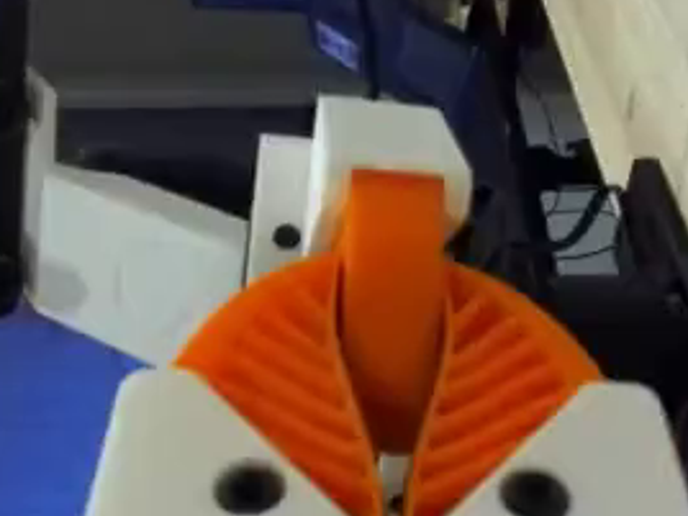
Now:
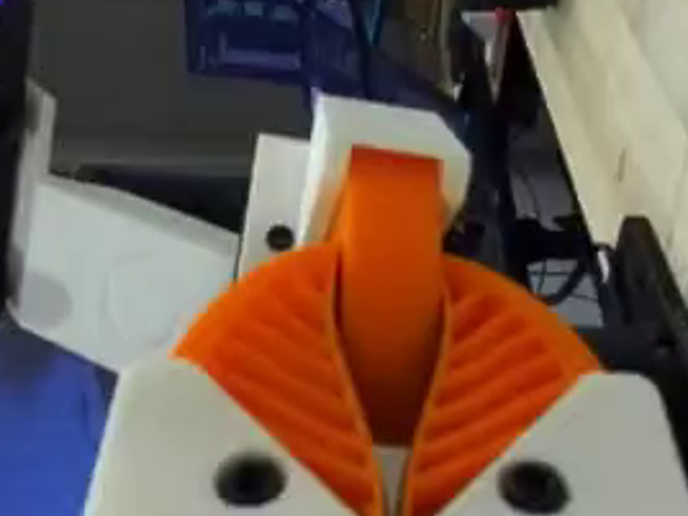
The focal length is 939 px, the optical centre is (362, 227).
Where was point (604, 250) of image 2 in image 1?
[615, 191]
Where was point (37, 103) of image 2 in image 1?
[38, 94]
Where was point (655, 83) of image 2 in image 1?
[664, 23]
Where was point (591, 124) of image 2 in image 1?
[600, 60]
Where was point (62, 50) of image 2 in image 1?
out of view
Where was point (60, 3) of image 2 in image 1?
out of view
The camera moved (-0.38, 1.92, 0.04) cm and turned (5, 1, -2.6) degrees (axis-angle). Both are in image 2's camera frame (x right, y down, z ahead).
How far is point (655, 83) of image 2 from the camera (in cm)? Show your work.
In image 1: (664, 23)
Lens distortion: small
With the camera's turn undone = (664, 23) rotated by (-5, -1, 2.6) degrees = (649, 121)
Shift in y = 121 − 83 = 38 px
Pixels from centre = 121 − 227 = -106 px
Depth = (focal length × move down − pixels from centre × move ahead) / shift = (939 × 1.92 − (-106) × 0.04) / 38 = (1802.88 − (-4.24)) / 38 = 1807.12 / 38 = 47.6 cm
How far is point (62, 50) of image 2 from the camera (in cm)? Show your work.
In image 1: out of view, so can't triangulate
Estimated depth ≈ 279.9 cm
